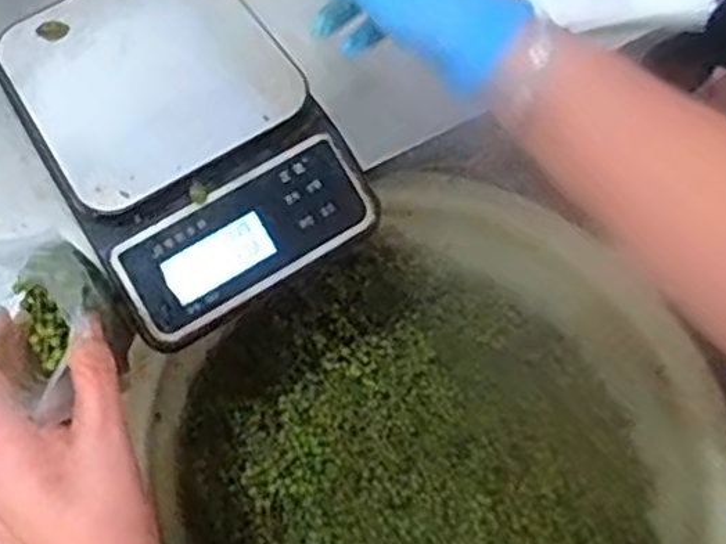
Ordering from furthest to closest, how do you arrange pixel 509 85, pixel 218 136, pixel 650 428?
pixel 650 428 > pixel 218 136 > pixel 509 85

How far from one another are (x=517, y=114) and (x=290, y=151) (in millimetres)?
127

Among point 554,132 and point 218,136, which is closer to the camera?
point 554,132

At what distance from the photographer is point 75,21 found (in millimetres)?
452

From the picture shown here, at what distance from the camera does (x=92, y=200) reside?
41.5 centimetres

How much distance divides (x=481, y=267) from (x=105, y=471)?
1.250ft

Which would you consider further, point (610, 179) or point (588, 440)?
point (588, 440)

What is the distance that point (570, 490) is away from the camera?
0.612 meters

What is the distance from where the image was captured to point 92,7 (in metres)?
0.458

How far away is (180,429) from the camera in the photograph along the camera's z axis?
0.617m

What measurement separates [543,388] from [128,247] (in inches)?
13.68

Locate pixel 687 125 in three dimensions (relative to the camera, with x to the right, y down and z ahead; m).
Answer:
(0.135, -0.065, 0.381)

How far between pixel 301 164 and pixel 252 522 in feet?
0.841

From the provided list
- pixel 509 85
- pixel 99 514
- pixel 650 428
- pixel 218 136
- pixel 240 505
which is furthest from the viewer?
pixel 650 428

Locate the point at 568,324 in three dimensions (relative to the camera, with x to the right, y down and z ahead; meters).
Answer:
(0.143, 0.034, 0.656)

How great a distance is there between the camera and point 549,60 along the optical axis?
0.383 meters

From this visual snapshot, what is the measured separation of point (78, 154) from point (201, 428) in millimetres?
262

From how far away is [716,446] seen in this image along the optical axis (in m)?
0.595

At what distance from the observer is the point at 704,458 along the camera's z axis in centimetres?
60.1

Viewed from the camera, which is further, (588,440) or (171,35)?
(588,440)

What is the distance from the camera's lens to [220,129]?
44.0cm

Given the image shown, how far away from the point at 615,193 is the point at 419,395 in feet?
0.895

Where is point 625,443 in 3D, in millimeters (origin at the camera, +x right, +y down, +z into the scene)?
(174, 114, 650)
